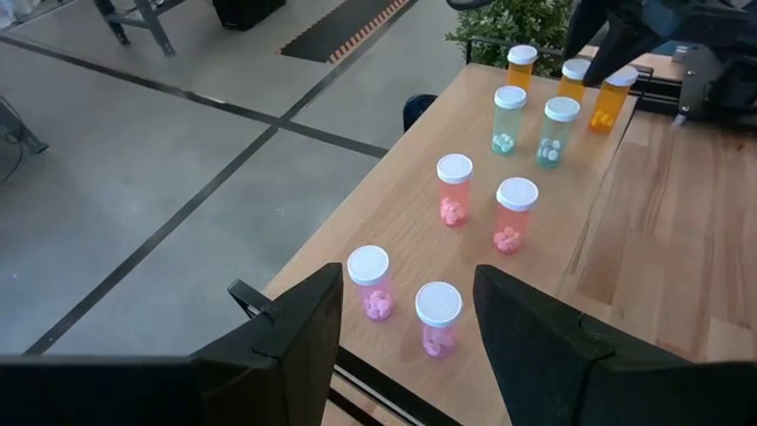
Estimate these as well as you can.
- Tearing strips off a print of this image starting at its top, which of the white cap at (438,297) or the pink bottle at (518,191) is torn away first? Return JSON.
- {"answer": "the pink bottle"}
- Would turning the camera to the left make the pink bottle at (518,191) drift toward the edge of the frame? Return JSON.
- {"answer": "yes"}
- Using screen coordinates where y increases downward, is the dy needed to move a cursor from the white cap at (438,297) to the pink bottle at (518,191) negative or positive? Return JSON.
- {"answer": "negative"}
